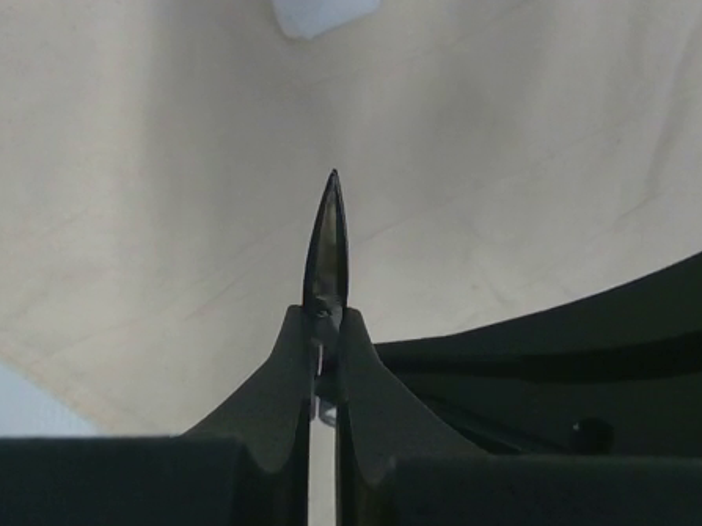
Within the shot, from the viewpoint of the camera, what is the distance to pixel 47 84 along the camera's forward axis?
0.785 feet

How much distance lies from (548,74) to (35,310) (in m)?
0.271

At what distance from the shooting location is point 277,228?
0.961ft

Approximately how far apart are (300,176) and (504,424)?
0.579 feet

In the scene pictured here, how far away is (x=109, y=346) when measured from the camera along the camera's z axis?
288 millimetres

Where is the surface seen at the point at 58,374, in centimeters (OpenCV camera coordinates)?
(-13.8, 5.3, 28.6)

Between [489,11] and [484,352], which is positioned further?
[489,11]

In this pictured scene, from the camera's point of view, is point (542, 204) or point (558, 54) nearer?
point (558, 54)

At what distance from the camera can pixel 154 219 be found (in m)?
0.273

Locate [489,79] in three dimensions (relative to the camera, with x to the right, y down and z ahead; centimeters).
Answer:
(6.7, -9.0, 29.8)

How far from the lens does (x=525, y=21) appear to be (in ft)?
0.959

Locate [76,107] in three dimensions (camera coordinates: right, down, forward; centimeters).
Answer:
(-11.4, -6.4, 24.6)

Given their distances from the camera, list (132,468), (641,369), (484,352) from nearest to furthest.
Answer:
(132,468) < (641,369) < (484,352)

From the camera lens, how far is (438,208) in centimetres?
31.6

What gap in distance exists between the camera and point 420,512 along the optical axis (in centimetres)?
3.3

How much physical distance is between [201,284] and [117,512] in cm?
26.7

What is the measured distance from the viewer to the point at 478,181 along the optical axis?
31.7 cm

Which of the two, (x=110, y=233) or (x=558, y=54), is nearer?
(x=110, y=233)

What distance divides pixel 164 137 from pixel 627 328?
20.2cm

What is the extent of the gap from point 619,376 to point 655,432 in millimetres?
15

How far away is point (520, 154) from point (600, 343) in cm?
20.2

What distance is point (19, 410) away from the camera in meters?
0.287

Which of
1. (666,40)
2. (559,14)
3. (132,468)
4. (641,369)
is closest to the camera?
(132,468)
